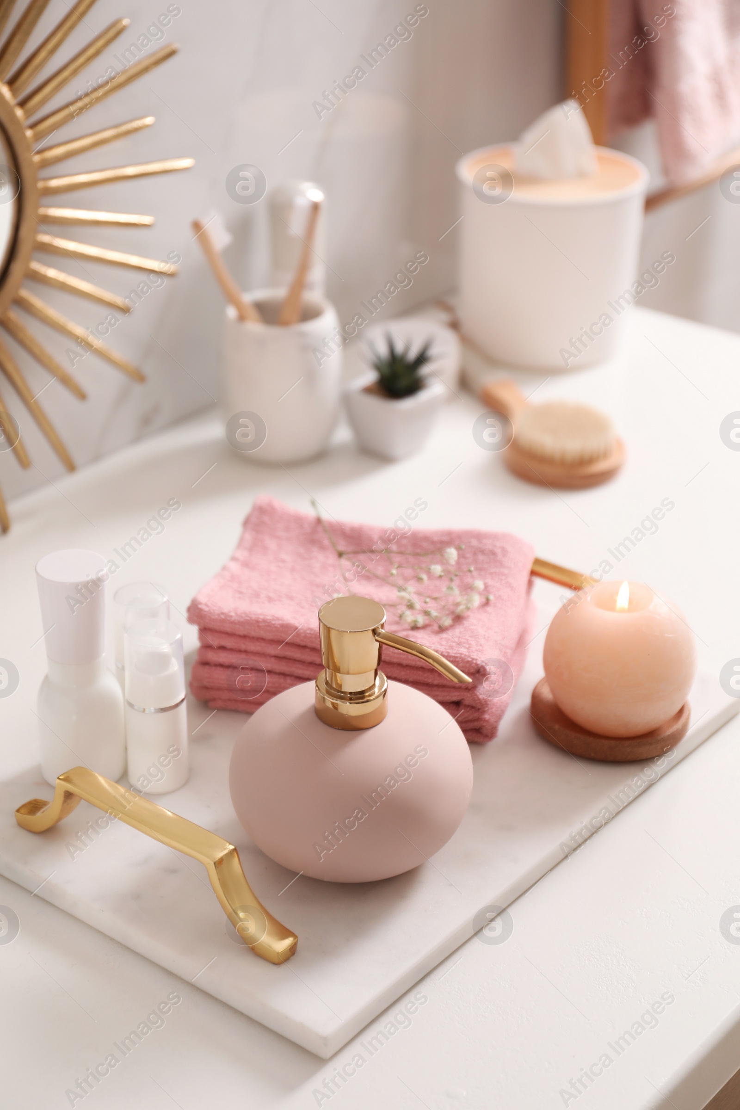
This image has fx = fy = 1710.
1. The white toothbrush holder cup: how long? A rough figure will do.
110 millimetres
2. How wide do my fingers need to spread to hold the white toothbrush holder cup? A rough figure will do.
74 millimetres
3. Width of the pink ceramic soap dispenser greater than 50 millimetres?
Yes
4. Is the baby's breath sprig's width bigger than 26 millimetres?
Yes
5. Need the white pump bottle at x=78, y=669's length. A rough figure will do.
103 millimetres
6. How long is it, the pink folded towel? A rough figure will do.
175 millimetres
